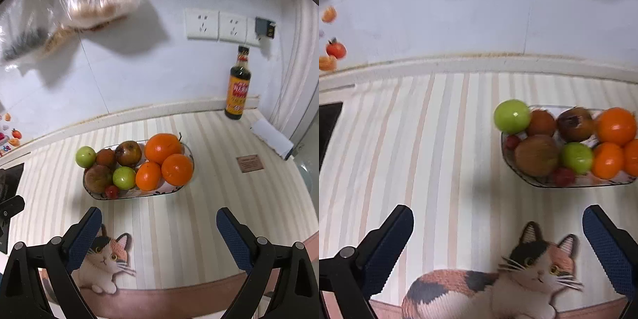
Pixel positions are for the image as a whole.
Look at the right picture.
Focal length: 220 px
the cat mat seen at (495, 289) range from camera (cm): 27.2
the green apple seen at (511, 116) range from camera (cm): 31.0
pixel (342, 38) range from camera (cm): 36.1
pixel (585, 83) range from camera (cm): 43.4
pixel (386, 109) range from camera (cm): 42.6
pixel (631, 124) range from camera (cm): 29.3
